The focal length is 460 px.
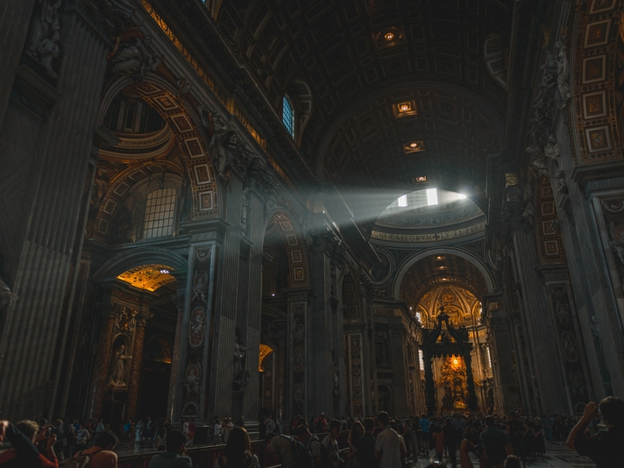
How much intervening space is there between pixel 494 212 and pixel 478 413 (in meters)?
20.5

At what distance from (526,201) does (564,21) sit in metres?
7.52

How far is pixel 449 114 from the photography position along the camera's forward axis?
69.4 ft

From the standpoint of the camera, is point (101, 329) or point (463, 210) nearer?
point (101, 329)

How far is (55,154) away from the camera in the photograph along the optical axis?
21.2 ft

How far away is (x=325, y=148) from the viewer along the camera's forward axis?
2083 centimetres

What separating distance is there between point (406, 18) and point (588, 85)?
10145 mm

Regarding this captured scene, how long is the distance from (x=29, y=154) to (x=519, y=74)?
11497mm

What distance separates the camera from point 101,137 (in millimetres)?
7365

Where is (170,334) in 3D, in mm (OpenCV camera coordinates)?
(-6025, 4271, 19470)

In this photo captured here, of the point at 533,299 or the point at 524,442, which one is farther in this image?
the point at 533,299

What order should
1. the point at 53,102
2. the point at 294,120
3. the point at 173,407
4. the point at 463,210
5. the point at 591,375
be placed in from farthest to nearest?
the point at 463,210, the point at 294,120, the point at 591,375, the point at 173,407, the point at 53,102

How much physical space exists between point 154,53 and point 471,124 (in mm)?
15363

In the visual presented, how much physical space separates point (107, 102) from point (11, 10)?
8.07 feet

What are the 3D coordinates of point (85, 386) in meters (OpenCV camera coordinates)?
(-6.71, 4.50, 13.53)

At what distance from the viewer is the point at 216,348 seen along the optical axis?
10655 mm

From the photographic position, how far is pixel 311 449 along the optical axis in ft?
17.5

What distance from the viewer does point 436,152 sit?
24.8 m

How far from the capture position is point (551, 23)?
9.55 metres

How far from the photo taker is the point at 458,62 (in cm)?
1812

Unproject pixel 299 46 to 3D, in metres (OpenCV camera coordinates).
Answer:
(-0.47, -6.93, 16.90)

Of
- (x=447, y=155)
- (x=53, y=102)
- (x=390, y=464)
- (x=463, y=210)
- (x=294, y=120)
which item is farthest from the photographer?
(x=463, y=210)

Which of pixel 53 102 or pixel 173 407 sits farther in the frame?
pixel 173 407
